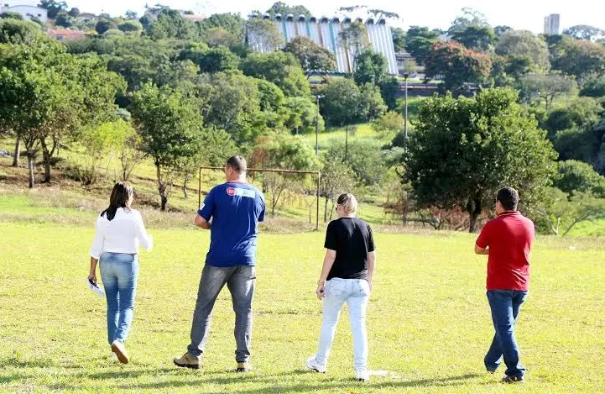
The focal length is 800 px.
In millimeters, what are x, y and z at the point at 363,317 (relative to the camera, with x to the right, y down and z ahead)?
(713, 1396, 9282)

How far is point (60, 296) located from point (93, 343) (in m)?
4.98

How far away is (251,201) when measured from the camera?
942 centimetres

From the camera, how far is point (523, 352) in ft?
38.9

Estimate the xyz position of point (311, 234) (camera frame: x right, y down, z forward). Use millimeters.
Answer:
(406, 1662, 35095)

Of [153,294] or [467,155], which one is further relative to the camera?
[467,155]

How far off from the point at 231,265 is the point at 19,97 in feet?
136

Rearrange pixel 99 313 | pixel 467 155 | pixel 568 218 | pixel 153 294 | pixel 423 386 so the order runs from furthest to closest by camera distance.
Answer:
1. pixel 568 218
2. pixel 467 155
3. pixel 153 294
4. pixel 99 313
5. pixel 423 386

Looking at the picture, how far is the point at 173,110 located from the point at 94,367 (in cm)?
4305

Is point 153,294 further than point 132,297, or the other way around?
point 153,294

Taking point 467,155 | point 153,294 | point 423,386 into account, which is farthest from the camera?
point 467,155

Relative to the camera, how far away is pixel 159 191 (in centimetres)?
5100

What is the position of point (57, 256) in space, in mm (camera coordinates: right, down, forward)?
(-6864, 1669, 22345)

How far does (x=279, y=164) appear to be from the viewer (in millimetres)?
69124

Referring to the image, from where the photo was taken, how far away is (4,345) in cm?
1077

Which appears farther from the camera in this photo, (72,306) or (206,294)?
(72,306)

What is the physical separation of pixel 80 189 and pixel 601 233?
4194 cm

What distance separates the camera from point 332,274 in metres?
9.28

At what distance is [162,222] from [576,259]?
17.8 m

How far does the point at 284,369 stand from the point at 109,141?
1768 inches

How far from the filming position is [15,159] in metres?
54.5

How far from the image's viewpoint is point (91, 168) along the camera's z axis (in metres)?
54.7

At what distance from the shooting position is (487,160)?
150 feet
